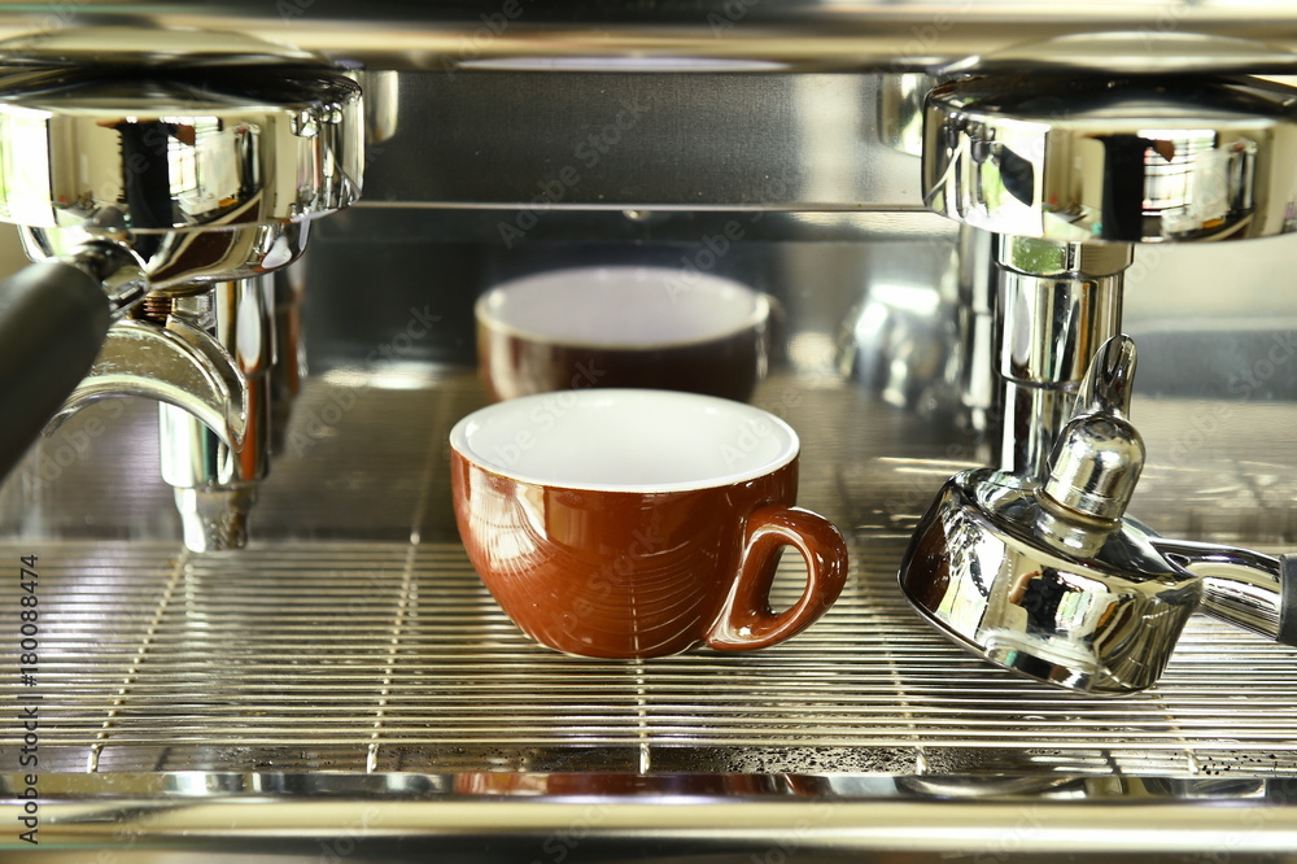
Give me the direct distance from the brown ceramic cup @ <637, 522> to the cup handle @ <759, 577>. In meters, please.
0.036 meters
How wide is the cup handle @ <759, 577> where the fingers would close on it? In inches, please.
1.0 inches
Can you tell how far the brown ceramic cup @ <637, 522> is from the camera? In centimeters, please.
49.5 centimeters
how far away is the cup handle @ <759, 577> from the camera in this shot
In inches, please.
20.0 inches
